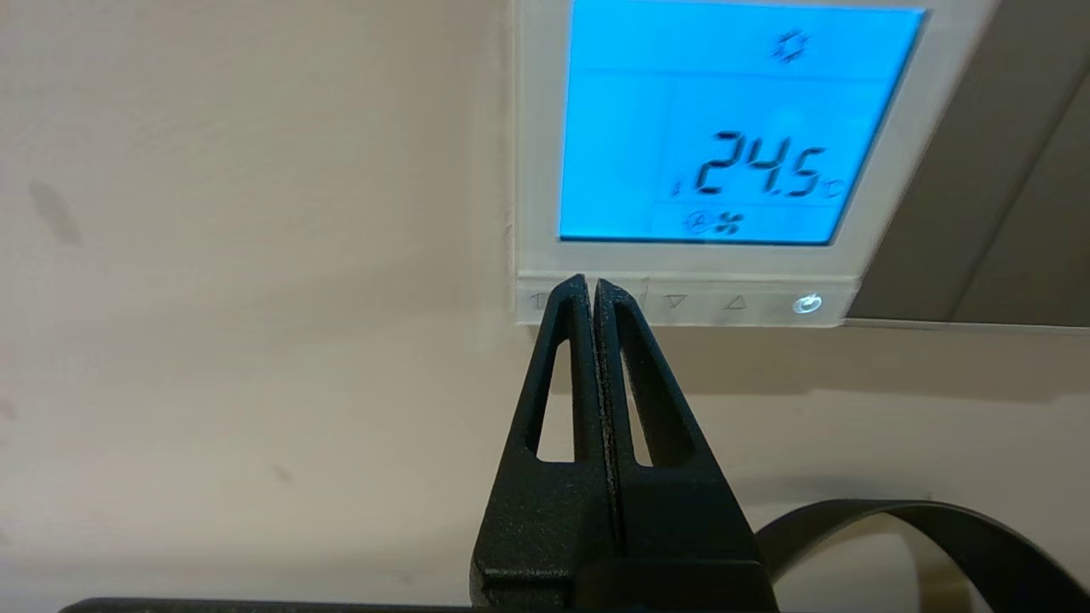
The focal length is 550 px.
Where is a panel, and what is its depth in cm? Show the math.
Pixel: (537, 170)
Opposite edges: (515, 163), (918, 163)
Span in the image = 918 - 515 = 403 px
Physical span ~ 8.5 cm
Distance from the camera = focal length * physical span / span in the image = 550 * 8.5 / 403 = 11.6 cm
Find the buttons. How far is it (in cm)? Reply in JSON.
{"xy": [731, 301], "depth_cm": 13.6}
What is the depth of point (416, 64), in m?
0.118
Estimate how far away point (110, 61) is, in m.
0.116
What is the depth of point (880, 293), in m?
0.138
